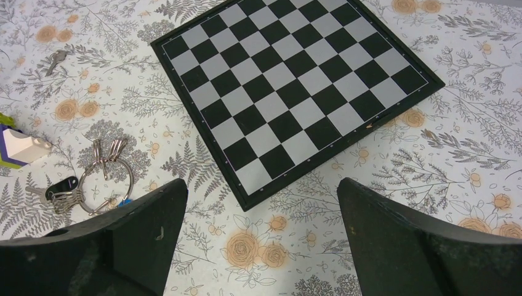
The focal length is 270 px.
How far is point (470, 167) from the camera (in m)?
0.338
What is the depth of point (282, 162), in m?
0.346
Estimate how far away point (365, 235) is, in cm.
11.1
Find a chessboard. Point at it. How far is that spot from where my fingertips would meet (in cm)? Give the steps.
Where the fingertips would meet: pixel (262, 183), depth: about 14.9 cm
Chessboard: pixel (294, 74), depth: about 38.4 cm
Forward = object depth - fingertip depth = 38.4 - 14.9 = 23.5 cm
Right of the fingertips: about 4.6 cm
Down from the fingertips: about -12.9 cm
Distance = sqrt(forward^2 + right^2 + down^2) = sqrt(23.5^2 + 4.6^2 + (-12.9)^2) = 27.2 cm
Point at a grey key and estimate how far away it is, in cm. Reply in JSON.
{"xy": [58, 55], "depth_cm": 47.3}
